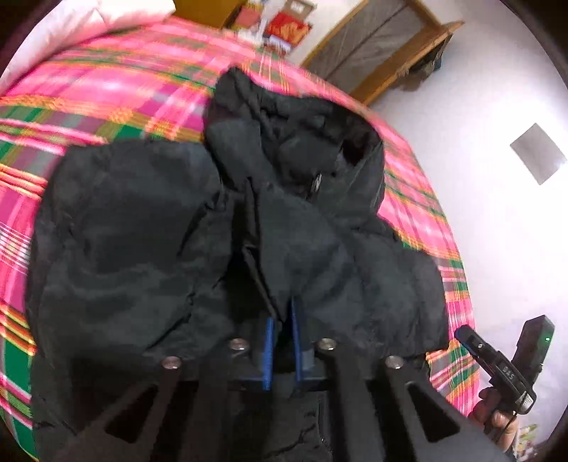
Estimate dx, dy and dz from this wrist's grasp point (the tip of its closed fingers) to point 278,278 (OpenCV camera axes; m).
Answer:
(-0.001, -0.014, 0.000)

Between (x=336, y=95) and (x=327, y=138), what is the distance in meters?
0.742

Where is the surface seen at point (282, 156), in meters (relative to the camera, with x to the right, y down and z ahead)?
(0.002, -0.097, 0.227)

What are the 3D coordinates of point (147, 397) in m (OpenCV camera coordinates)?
(-0.044, 0.050, 0.049)

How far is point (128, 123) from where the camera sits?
0.192m

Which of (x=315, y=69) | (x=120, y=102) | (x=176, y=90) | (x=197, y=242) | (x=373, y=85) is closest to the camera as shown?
(x=197, y=242)

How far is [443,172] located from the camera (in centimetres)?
122.0

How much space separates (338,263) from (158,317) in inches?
5.40

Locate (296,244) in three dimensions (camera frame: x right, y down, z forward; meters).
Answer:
(0.011, 0.000, 0.154)

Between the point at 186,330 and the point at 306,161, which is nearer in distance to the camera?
the point at 186,330

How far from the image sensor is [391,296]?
204mm

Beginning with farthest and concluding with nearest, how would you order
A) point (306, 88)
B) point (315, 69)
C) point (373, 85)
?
point (315, 69) → point (373, 85) → point (306, 88)

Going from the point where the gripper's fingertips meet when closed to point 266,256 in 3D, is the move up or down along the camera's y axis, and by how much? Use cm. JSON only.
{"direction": "up", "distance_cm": 2.8}

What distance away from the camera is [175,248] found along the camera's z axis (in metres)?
0.122

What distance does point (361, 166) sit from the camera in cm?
28.4

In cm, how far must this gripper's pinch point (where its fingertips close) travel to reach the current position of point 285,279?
1.4

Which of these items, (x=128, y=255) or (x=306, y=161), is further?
(x=306, y=161)

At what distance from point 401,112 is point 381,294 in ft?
7.766

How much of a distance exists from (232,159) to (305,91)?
574 mm

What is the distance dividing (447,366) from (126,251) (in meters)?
0.604

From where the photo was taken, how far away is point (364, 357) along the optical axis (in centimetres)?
7.1

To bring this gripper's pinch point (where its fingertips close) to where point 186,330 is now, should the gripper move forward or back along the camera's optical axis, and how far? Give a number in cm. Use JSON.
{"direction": "back", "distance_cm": 1.9}

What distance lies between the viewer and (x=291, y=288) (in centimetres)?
13.5

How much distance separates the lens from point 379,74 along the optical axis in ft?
5.574

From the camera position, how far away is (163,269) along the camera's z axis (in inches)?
4.64

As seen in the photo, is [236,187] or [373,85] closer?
[236,187]

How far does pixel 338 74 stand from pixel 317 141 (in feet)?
9.462
